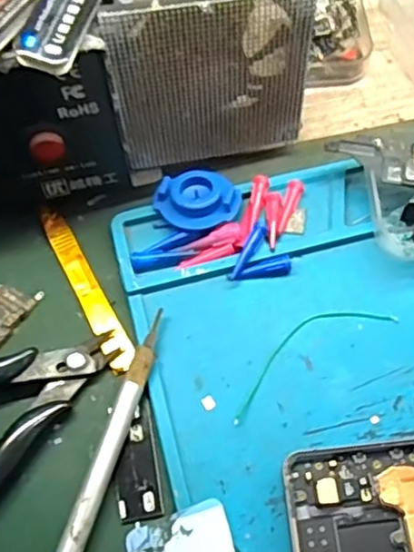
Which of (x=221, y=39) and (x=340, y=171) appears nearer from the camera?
(x=221, y=39)

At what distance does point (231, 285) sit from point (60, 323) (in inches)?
2.87

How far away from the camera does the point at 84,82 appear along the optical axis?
0.239 metres

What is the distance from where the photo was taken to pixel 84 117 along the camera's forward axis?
253 mm

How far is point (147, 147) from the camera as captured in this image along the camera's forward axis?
0.939ft

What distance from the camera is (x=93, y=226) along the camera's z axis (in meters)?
0.295

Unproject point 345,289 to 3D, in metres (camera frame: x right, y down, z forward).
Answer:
(0.059, 0.006, 0.271)

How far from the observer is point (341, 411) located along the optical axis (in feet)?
0.799

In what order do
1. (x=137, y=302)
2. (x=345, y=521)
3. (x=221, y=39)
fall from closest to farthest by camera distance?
(x=345, y=521) < (x=221, y=39) < (x=137, y=302)

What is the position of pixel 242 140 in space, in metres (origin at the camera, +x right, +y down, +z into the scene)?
(0.017, -0.061, 0.293)

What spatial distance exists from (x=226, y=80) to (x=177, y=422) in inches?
5.42

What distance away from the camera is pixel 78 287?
0.911 ft

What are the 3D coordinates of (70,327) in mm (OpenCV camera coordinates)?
(-56, 21, 269)

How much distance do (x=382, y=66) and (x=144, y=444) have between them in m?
0.231

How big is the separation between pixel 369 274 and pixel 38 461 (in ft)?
0.508

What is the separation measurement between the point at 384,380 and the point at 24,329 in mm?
149

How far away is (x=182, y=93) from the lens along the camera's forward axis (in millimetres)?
264

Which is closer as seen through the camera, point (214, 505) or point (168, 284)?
point (214, 505)

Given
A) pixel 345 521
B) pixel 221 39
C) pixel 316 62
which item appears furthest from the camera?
pixel 316 62

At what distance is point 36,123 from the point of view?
0.248m

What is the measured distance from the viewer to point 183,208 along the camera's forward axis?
0.924ft

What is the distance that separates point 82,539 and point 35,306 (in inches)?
3.90

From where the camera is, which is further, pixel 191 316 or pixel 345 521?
pixel 191 316
